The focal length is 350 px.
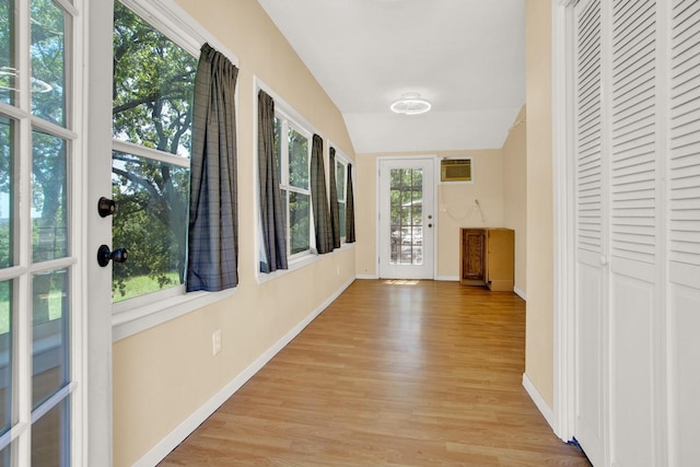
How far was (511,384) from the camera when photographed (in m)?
2.21

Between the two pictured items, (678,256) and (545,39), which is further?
(545,39)

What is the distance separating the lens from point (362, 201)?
6.30m

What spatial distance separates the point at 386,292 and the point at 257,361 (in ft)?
9.42

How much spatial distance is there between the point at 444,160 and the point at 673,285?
17.3 ft

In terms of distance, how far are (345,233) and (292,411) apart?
3.79m

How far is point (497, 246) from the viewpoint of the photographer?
5.18 metres

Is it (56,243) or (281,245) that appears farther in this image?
(281,245)

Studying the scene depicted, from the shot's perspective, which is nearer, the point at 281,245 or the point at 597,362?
the point at 597,362

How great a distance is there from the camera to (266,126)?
2496 millimetres

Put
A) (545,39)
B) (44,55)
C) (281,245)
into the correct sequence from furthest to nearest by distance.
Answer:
(281,245), (545,39), (44,55)

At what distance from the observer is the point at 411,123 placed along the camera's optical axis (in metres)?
5.41

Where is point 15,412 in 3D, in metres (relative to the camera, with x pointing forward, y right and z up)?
(0.82, -0.77, -0.41)

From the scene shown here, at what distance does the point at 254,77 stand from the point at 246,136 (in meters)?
0.43

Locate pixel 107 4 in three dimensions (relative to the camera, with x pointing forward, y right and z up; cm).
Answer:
(112, -77, 72)

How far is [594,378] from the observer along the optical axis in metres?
1.45

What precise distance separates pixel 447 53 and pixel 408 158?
300 centimetres

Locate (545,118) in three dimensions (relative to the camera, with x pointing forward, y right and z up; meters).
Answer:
(1.85, 1.02, 0.60)

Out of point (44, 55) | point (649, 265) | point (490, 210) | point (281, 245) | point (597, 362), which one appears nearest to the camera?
point (44, 55)

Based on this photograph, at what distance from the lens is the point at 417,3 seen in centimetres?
241

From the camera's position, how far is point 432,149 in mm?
6000

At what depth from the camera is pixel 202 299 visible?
1.82 m

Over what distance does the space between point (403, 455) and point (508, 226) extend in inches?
185
